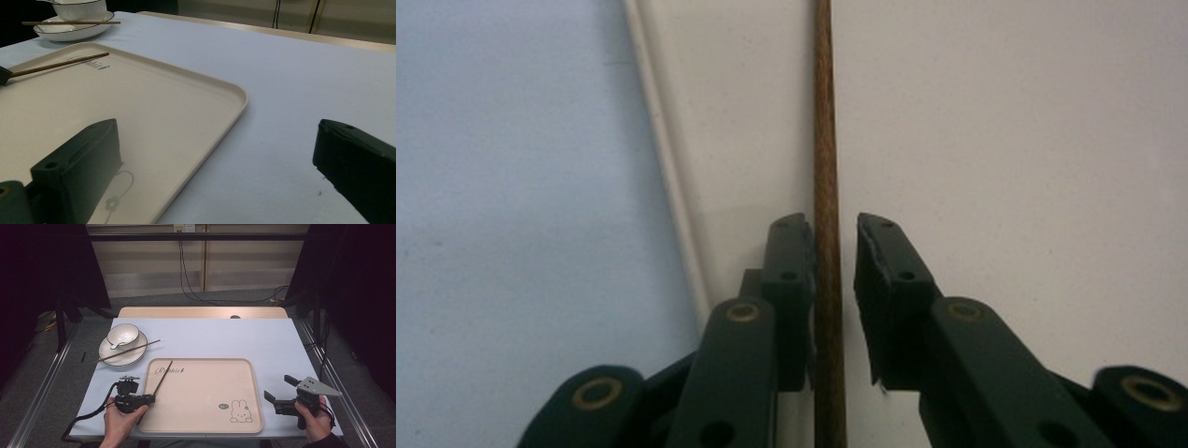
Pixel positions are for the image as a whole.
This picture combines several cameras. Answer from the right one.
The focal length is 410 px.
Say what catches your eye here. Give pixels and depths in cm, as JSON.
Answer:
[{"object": "chopstick", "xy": [824, 187], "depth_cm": 11.2}, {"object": "tray", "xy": [1003, 140], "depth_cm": 15.7}]

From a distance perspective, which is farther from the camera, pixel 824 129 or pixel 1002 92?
pixel 1002 92

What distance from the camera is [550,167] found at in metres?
0.102

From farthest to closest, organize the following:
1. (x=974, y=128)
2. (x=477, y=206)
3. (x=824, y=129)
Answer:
(x=974, y=128) → (x=824, y=129) → (x=477, y=206)

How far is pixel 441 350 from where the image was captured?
0.085m

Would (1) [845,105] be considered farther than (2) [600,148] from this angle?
Yes

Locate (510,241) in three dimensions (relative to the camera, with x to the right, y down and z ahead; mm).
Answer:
(-66, 4, 95)

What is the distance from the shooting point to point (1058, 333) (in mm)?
142

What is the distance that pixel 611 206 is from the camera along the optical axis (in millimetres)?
105

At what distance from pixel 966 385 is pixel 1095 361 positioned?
0.415 feet

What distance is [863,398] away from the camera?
0.368 feet

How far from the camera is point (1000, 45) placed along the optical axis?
171mm

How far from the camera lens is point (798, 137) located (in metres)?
0.126

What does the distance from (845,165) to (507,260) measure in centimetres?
9.4

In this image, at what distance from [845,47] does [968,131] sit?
56 millimetres

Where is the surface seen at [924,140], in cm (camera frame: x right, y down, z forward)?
(4.6, -2.9, 14.3)

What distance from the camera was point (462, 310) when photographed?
8.8 centimetres
